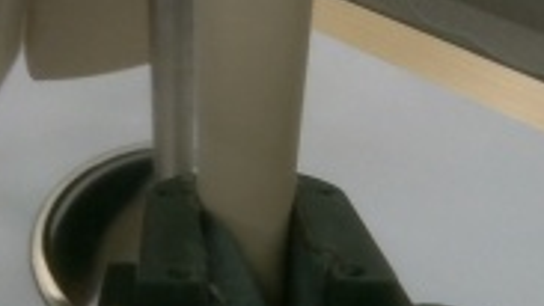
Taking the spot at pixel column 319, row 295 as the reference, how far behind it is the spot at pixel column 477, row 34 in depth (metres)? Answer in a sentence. Seen from the camera, the spot at pixel column 477, row 34 lies further off than the spot at pixel column 319, row 295 by about 1.638 m.
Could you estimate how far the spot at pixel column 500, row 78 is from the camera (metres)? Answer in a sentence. The image puts the spot at pixel column 500, row 78 at a depth of 0.503 m.
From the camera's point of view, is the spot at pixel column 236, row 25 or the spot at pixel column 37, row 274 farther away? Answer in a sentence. When the spot at pixel column 37, row 274 and the spot at pixel column 236, row 25 are compared by camera distance, the farther is the spot at pixel column 37, row 274.
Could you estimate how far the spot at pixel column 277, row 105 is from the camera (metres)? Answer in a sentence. The depth at the spot at pixel column 277, row 105 is 0.075 m.
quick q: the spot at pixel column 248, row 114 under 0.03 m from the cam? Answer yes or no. no
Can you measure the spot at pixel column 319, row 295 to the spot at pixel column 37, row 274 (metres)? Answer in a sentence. The straight-line distance between the spot at pixel column 319, row 295 and the spot at pixel column 37, row 274 is 0.259 m.
